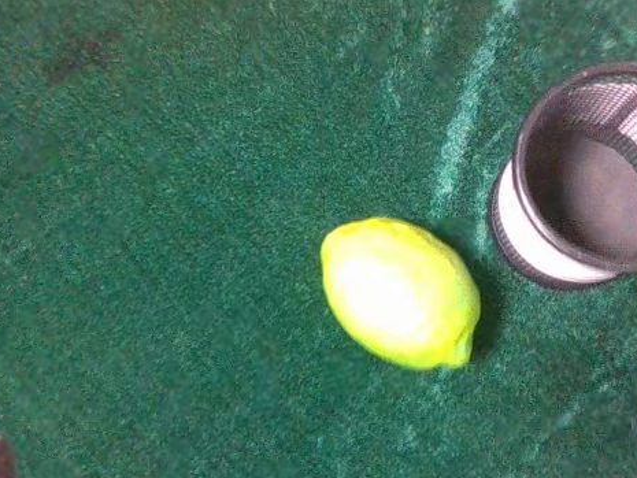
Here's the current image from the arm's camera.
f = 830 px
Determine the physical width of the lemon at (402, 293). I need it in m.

~0.072m

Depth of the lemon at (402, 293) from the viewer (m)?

~0.379m

